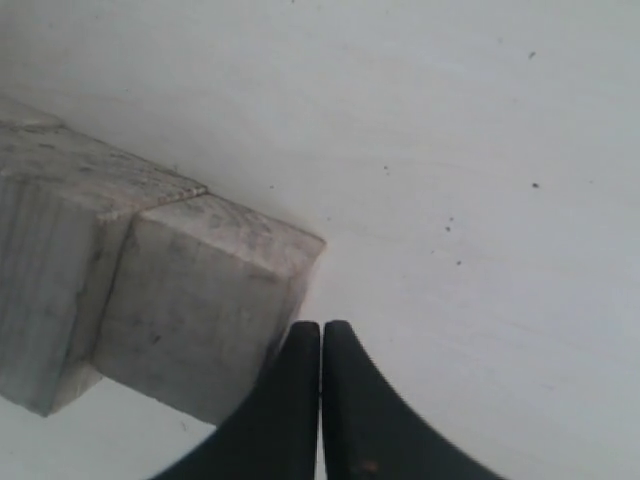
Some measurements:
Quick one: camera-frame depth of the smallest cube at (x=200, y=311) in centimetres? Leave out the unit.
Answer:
10.5
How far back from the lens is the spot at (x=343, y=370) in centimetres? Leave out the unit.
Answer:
9.2
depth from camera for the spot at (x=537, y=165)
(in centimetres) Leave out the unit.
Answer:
12.7
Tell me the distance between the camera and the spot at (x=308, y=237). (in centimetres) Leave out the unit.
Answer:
13.9
